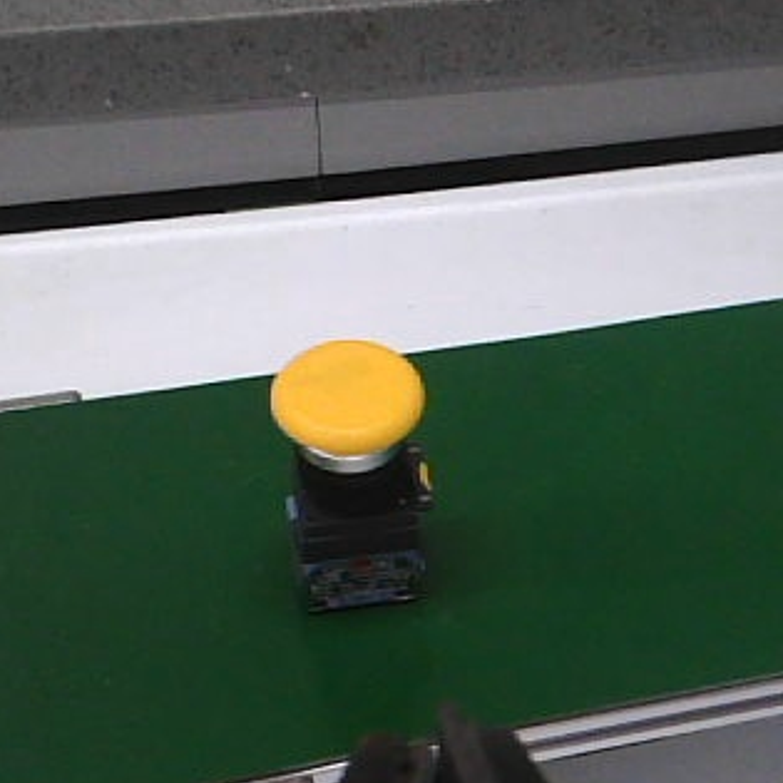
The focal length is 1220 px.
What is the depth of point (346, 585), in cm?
34.0
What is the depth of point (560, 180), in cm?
59.4
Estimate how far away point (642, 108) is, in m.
0.580
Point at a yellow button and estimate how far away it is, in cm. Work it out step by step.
Pixel: (346, 401)
Edges: (272, 398), (423, 398)
Apparent size = 423 - 272 = 151 px
Real size: about 3.7 cm
Depth = focal length * real size / apparent size = 1220 * 3.7 / 151 = 29.9 cm
